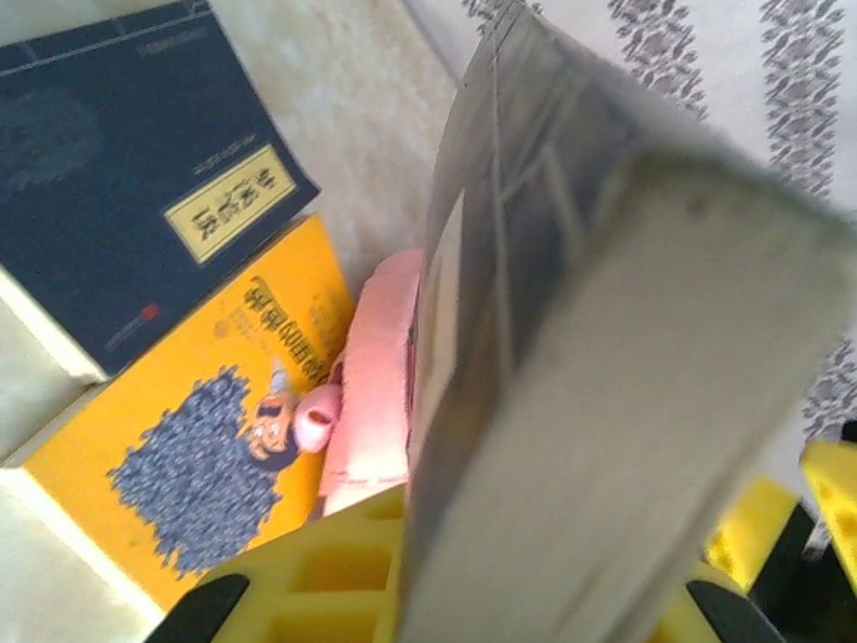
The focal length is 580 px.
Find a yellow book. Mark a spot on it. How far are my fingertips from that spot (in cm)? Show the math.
Where the fingertips would meet: pixel (468, 515), depth ≈ 9.4 cm
Yellow book: pixel (175, 469), depth ≈ 26.9 cm
Ahead = object depth - fingertip depth = 26.9 - 9.4 = 17.5 cm
Right of the fingertips ≈ -13.5 cm
Down from the fingertips ≈ 4.3 cm
Straight-line distance = √(ahead² + right² + down²) = √(17.5² + (-13.5)² + 4.3²) = 22.5 cm
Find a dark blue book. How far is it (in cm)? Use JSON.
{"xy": [149, 172], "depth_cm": 28.1}
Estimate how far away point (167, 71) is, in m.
0.300
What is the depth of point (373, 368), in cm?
34.7
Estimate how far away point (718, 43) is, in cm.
60.0
